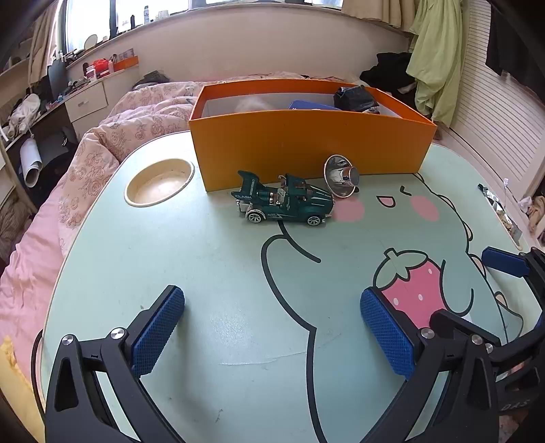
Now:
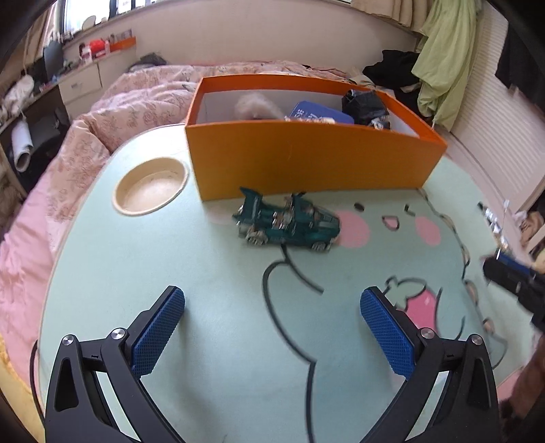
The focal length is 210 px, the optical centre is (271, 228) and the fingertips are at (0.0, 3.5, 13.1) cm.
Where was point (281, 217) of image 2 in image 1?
[277, 195]
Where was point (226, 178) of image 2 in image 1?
[227, 167]
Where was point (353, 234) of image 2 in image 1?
[349, 211]
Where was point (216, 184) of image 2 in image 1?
[218, 172]
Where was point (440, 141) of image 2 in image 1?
[429, 123]
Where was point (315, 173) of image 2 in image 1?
[309, 159]
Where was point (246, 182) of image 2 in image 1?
[245, 169]
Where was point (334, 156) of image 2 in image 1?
[324, 140]
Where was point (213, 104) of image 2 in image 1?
[215, 108]
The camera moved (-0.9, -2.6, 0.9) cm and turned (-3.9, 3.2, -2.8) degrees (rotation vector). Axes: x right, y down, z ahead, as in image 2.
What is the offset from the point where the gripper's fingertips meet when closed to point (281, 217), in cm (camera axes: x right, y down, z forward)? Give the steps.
Same point in image 1: (277, 195)
Lens distortion: small
Without the rotation = (277, 195) rotated by (3.9, -3.2, 2.8) degrees = (267, 180)
Parallax in y = 180 - 217 = -37 px
Pixels from centre = 180 - 228 = -48 px
Depth = (focal length * move down - pixels from centre * move ahead) / parallax = (210 * (-2.6) - (-48) * 0.9) / (-37) = (-546 - (-43.2)) / (-37) = -502.8 / (-37) = 13.6 cm
Right of the camera = (x - centre x) * depth / focal length = (281 - 271) * 13.6 / 210 = 0.6 cm
Down from the camera = (y - centre y) * depth / focal length = (217 - 228) * 13.6 / 210 = -0.7 cm
Offset = (right, down, depth) - fingertips = (0.6, -0.7, 13.6) - (0.0, 3.5, 13.1) = (0.6, -4.2, 0.5) cm
Between the fingers? no
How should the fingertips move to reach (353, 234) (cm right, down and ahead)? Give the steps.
Same point in image 1: (349, 211)
Lens distortion: small
Without the rotation = (349, 211) rotated by (3.9, -3.2, 2.8) degrees = (337, 200)
Parallax in y = 200 - 234 = -34 px
Pixels from centre = 200 - 228 = -28 px
Depth = (focal length * move down - pixels from centre * move ahead) / parallax = (210 * (-2.6) - (-28) * 0.9) / (-34) = (-546 - (-25.2)) / (-34) = -520.8 / (-34) = 15.3 cm
Right of the camera ≈ 6.3 cm
Down from the camera ≈ 0.5 cm
Offset = (right, down, depth) - fingertips = (6.3, 0.5, 15.3) - (0.0, 3.5, 13.1) = (6.3, -3.0, 2.2) cm
Between the fingers? no
